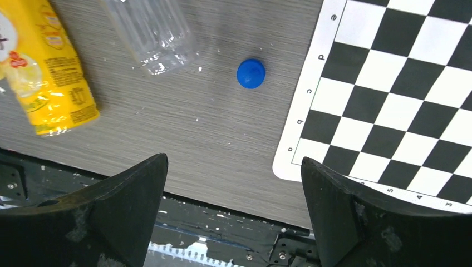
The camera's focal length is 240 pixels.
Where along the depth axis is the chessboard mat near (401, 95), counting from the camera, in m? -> The camera is 0.251 metres from the chessboard mat near (401, 95).
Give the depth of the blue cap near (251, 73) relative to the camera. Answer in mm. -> Looks like 251 millimetres.
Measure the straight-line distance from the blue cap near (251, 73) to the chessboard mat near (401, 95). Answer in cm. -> Looks like 16.0 centimetres.
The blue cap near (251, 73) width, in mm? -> The blue cap near (251, 73): about 30 millimetres.
